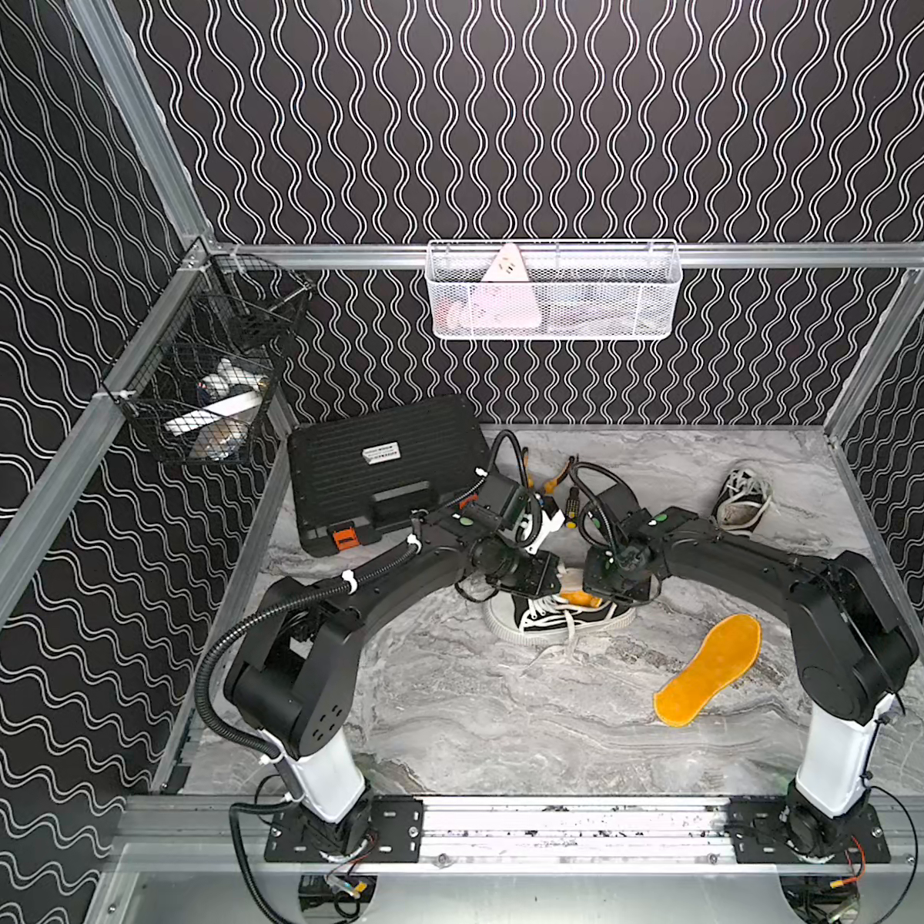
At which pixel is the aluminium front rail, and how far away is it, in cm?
(167, 837), 75.6 cm
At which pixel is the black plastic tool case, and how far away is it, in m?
(353, 478), 1.057 m
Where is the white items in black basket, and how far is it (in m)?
(218, 430), 0.839 m
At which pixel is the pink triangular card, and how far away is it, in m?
(492, 307), 0.896 m
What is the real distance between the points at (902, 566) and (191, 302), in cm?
127.6
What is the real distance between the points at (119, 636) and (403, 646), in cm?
38.1
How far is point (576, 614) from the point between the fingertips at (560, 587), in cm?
4.8
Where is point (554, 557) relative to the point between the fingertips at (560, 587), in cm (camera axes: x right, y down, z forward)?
-1.4, -5.7, -9.0
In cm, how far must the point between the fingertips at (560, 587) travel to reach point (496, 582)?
14.2
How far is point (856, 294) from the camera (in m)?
1.032
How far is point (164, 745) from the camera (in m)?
0.869
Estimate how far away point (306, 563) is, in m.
1.022
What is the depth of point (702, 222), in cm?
93.4
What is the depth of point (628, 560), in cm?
71.3
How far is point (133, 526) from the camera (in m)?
0.797
